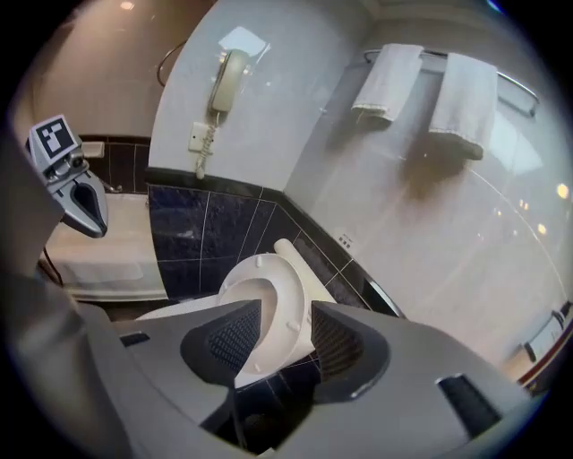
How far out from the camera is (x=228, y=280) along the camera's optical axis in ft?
1.573

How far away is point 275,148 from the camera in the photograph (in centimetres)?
50.3

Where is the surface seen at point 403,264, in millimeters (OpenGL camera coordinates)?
(305, -79, -288)

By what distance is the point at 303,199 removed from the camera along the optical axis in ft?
1.861

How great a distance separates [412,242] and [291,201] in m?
0.489

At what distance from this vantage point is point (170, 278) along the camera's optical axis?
0.630m

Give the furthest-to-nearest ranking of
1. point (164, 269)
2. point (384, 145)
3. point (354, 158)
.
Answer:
1. point (164, 269)
2. point (354, 158)
3. point (384, 145)

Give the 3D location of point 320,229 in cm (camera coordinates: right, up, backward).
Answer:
(12.5, 1.8, -49.2)

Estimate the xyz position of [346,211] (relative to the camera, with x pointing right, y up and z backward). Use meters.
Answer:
(0.195, 0.075, -0.418)

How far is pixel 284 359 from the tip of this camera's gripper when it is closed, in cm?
33.6

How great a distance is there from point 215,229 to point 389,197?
2.302 feet

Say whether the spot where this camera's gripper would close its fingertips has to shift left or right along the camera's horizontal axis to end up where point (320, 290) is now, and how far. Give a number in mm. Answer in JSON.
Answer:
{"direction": "right", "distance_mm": 117}

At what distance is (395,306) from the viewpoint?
0.289 m

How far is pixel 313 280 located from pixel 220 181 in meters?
0.512

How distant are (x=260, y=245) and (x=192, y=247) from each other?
389 millimetres

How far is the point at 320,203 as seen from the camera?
1.627 feet

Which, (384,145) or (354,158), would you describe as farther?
(354,158)

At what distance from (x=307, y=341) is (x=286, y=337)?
0.104 meters

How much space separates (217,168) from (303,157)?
370mm

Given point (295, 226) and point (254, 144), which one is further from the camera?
point (295, 226)

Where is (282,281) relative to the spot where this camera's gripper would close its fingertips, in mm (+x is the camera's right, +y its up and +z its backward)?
(-6, -74, -241)

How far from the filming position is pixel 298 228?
585 millimetres

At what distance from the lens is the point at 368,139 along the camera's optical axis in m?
0.345

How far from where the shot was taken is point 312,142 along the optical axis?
0.523 metres

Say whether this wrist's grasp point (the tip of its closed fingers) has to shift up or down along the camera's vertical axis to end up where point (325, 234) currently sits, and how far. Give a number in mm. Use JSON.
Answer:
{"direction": "up", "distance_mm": 51}

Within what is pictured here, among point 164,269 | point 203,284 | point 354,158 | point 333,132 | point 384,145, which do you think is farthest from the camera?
point 203,284

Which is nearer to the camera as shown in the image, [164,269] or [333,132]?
[333,132]
